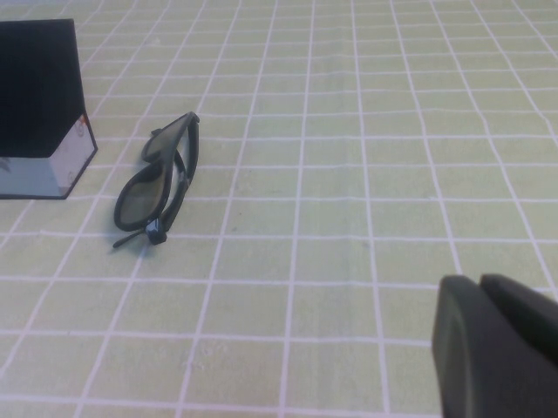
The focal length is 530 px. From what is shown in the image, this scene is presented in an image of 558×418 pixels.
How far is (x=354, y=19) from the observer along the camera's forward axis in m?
0.644

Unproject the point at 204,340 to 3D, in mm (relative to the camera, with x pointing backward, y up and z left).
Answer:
(-288, -65, 40)

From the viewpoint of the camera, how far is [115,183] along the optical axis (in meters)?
0.408

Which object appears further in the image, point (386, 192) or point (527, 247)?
point (386, 192)

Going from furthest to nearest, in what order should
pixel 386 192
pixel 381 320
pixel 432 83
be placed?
1. pixel 432 83
2. pixel 386 192
3. pixel 381 320

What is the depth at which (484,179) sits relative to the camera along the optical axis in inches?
14.83

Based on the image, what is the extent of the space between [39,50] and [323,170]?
22.7 centimetres

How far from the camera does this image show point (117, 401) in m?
0.263

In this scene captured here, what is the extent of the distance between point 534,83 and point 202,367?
39.9 centimetres

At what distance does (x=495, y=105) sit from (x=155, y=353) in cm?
35.1

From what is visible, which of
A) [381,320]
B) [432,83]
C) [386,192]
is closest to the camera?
[381,320]

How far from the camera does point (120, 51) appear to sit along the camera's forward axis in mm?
620

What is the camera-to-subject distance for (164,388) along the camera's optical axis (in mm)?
267

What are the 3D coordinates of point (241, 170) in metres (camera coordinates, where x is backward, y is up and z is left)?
(-0.410, 0.039, 0.027)

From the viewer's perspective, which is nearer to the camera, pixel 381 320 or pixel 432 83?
pixel 381 320

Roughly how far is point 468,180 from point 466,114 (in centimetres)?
10.0

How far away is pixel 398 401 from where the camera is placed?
0.252 meters

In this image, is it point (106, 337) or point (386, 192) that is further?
point (386, 192)

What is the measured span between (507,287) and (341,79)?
17.38 inches

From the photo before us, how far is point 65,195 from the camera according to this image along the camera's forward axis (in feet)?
1.310

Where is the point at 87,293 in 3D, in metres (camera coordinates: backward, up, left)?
(-0.320, -0.044, 0.114)

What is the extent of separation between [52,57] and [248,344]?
0.869 ft

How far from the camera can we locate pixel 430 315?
0.950ft
